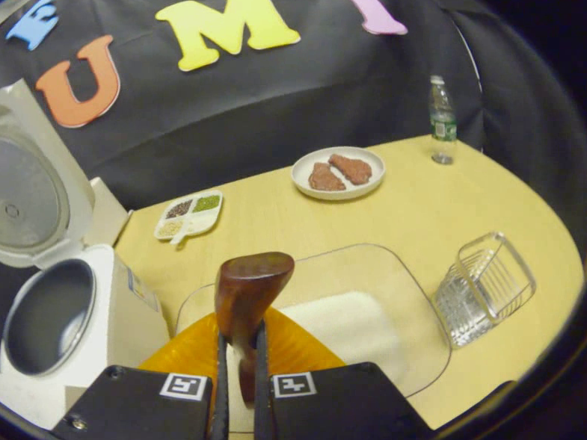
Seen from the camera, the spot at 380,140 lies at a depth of 0.707 metres.
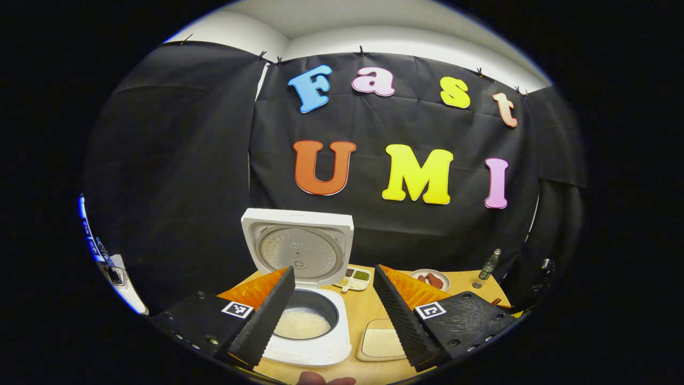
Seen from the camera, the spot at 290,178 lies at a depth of 0.845 metres.
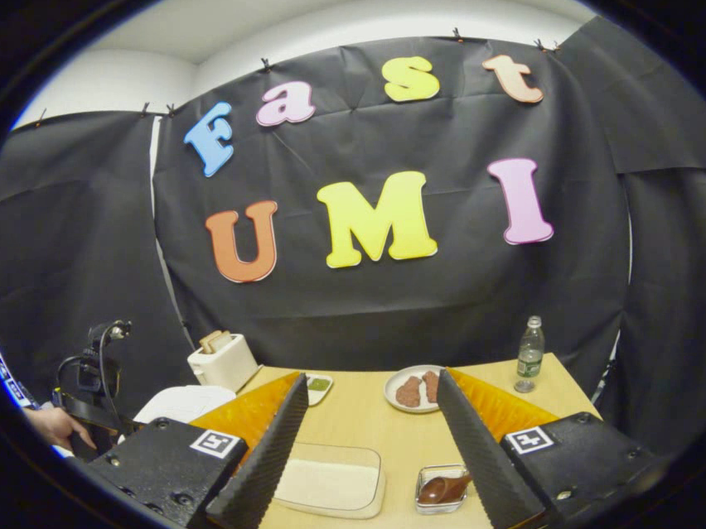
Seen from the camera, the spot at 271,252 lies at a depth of 0.897 metres.
